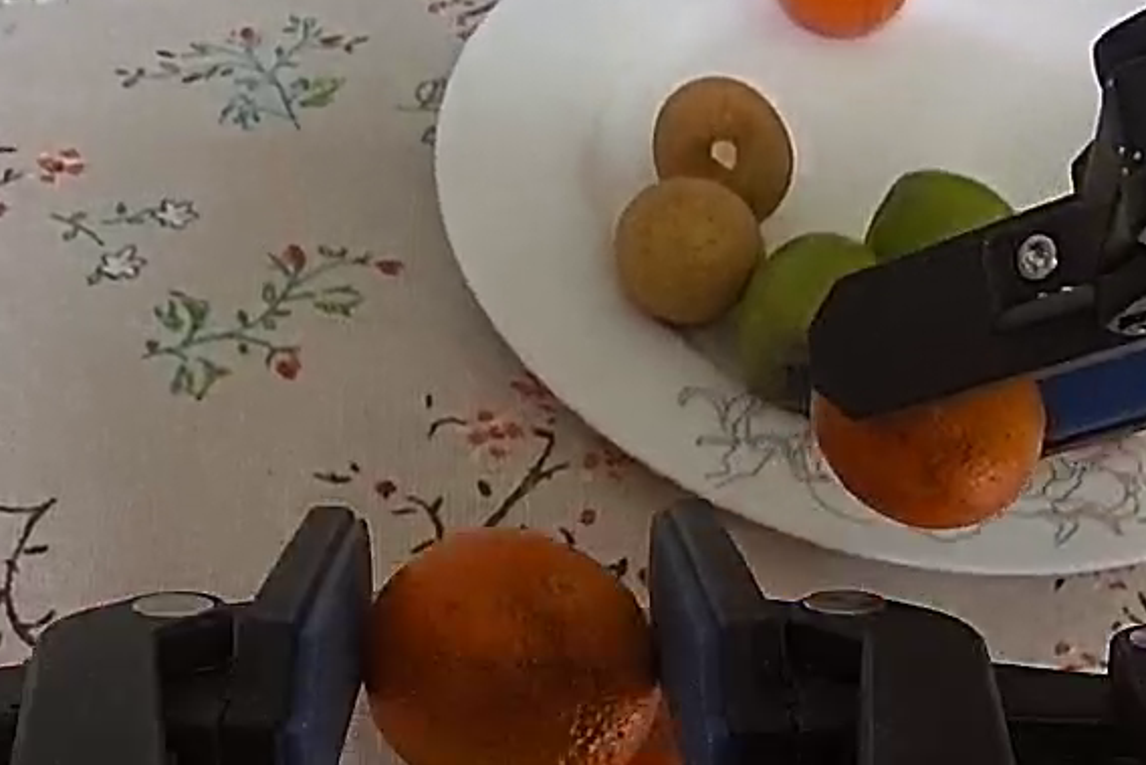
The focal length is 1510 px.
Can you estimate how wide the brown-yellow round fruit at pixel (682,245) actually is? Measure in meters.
Around 0.026 m, I'd say.
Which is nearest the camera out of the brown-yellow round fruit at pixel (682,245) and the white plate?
It's the brown-yellow round fruit.
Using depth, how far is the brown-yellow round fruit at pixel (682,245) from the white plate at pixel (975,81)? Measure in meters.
Best guess: 0.116 m.
